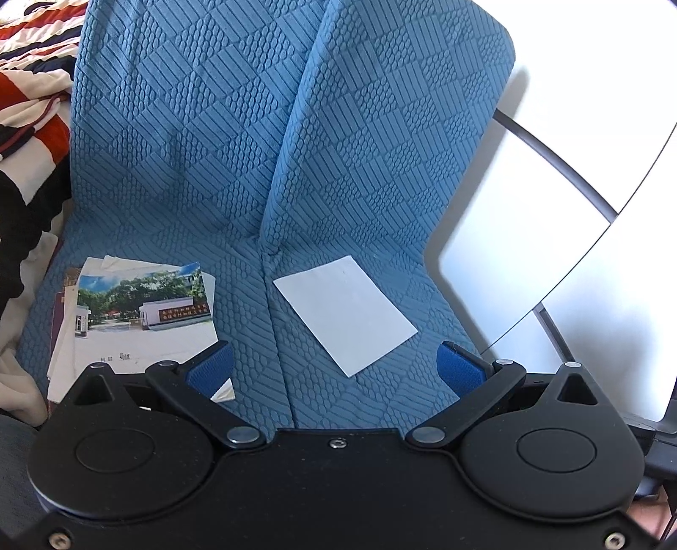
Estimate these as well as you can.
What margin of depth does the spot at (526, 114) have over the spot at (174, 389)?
42.1 centimetres
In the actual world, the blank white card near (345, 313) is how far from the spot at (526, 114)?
52.8 centimetres
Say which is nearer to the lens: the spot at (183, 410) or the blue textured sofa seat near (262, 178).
the spot at (183, 410)
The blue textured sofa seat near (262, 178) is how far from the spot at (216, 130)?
10.9 centimetres
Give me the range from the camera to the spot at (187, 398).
7.2 centimetres
